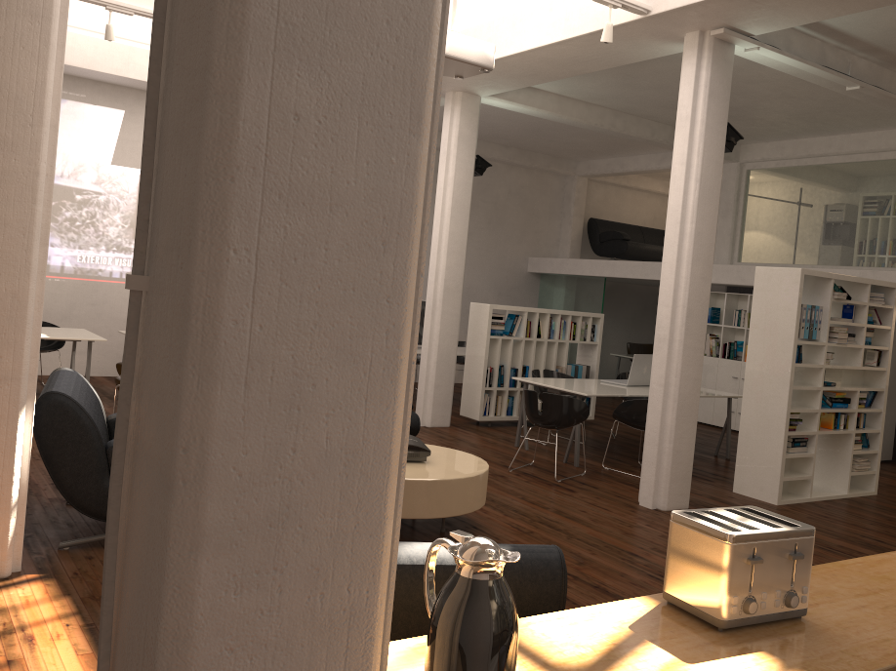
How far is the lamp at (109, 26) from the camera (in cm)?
1018.0
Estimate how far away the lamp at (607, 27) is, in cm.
838.8
